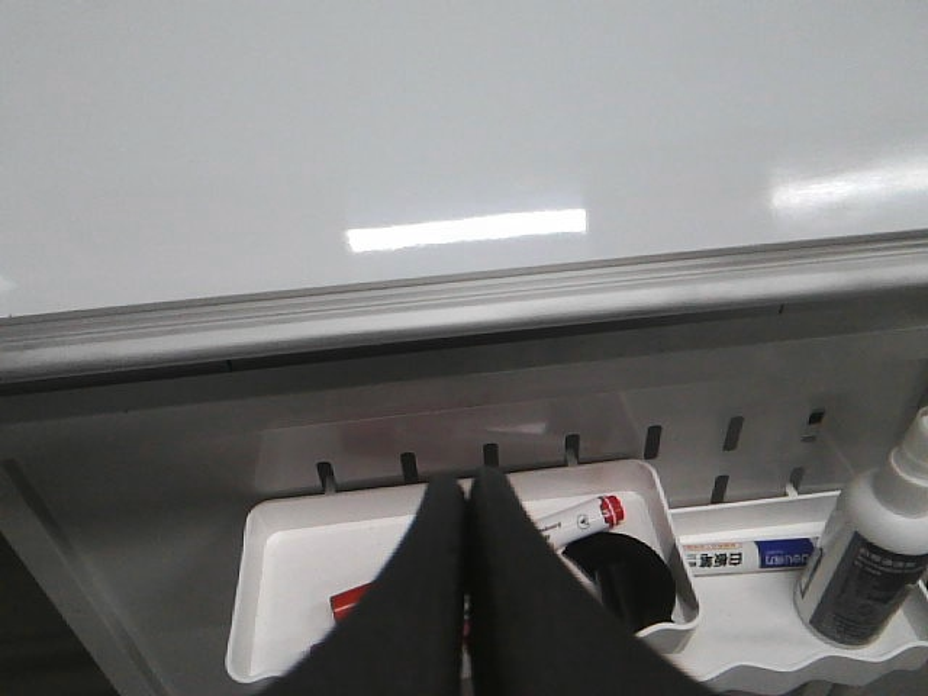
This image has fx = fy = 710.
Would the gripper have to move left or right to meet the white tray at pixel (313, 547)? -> Left
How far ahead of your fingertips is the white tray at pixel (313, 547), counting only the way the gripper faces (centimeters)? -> Approx. 19.6 centimetres
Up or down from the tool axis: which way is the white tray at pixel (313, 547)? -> Down
